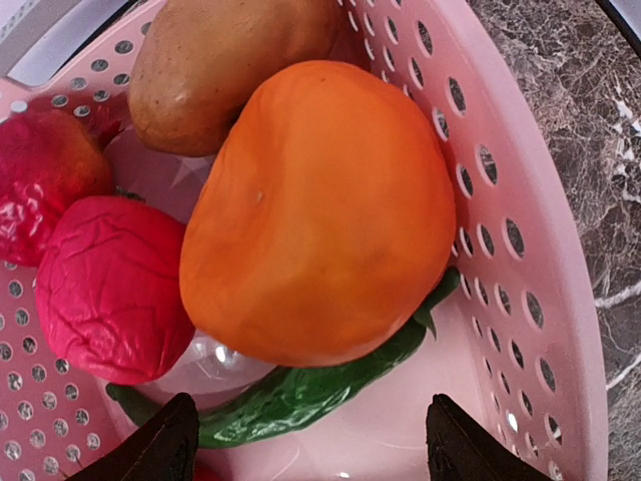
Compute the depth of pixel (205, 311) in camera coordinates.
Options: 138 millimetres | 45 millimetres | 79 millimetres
79 millimetres
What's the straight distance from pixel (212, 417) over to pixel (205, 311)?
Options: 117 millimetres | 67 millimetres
67 millimetres
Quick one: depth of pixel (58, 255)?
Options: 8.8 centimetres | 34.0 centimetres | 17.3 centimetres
8.8 centimetres
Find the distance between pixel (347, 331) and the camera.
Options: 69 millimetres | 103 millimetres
69 millimetres
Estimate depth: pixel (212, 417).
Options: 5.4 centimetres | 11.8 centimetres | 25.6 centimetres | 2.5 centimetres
11.8 centimetres
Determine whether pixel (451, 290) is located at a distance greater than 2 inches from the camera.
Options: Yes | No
Yes
